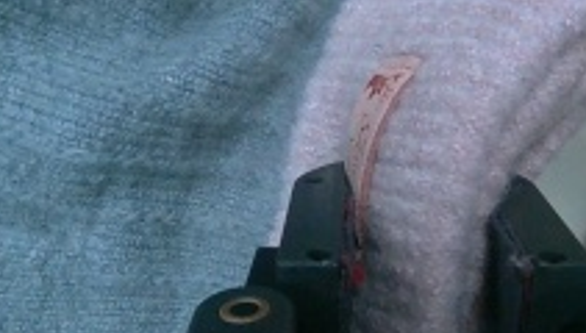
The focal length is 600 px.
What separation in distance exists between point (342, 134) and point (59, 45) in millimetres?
67

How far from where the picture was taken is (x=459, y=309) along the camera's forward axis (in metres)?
0.085

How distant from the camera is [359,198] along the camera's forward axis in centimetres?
9.6

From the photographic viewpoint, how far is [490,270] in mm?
87

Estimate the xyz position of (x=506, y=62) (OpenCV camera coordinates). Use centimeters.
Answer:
(3.4, -1.6, 9.3)

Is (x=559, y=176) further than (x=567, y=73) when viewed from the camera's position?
Yes

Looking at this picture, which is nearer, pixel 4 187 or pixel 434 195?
pixel 434 195

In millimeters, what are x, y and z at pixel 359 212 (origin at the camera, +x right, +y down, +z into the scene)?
(11, 7, 95)

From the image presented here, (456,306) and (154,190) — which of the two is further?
(154,190)

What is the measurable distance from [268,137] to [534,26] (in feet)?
0.232

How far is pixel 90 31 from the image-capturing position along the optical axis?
0.136m

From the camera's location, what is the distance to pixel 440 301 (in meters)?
0.084

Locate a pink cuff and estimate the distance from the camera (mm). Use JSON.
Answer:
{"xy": [473, 73], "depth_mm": 94}

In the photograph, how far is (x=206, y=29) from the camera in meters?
0.143

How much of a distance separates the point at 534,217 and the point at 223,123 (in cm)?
8.1

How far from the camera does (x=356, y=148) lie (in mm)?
101

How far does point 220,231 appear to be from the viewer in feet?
0.488

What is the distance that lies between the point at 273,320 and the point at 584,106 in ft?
0.259
